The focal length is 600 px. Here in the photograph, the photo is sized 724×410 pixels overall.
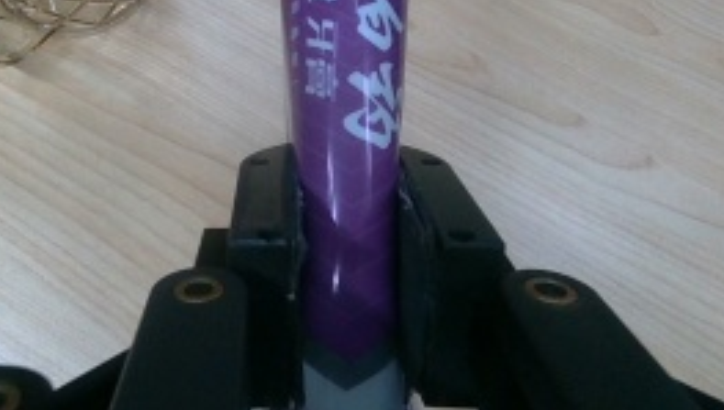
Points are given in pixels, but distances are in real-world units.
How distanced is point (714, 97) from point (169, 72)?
0.24m

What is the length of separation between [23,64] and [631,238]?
26.5 centimetres

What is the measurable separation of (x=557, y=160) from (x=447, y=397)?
0.20 m

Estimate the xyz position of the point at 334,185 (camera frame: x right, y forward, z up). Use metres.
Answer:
(-0.004, 0.083, 0.003)

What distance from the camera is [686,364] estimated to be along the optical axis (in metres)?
0.26

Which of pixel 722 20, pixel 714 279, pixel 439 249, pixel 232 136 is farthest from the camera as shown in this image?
pixel 722 20

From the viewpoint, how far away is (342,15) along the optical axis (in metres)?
0.08

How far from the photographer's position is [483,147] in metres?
0.26

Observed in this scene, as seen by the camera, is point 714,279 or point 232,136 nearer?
point 232,136

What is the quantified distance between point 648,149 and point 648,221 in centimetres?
3.1

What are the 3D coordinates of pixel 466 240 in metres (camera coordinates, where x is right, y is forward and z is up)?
(0.013, 0.078, -0.004)

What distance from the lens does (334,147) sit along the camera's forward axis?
0.267ft

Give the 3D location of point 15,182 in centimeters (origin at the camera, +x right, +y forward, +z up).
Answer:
(-13.9, 22.3, 0.8)

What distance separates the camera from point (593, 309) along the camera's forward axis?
0.235 ft

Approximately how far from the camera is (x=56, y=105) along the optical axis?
232 mm

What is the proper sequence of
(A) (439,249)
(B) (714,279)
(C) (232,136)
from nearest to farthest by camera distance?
(A) (439,249), (C) (232,136), (B) (714,279)

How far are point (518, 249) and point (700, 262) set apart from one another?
3.01 inches

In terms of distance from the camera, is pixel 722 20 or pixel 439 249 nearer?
pixel 439 249

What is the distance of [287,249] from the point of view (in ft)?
0.24

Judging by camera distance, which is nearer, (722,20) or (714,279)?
(714,279)

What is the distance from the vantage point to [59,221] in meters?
0.22

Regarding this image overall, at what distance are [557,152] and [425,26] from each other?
0.258ft

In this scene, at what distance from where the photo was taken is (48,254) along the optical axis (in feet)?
0.72
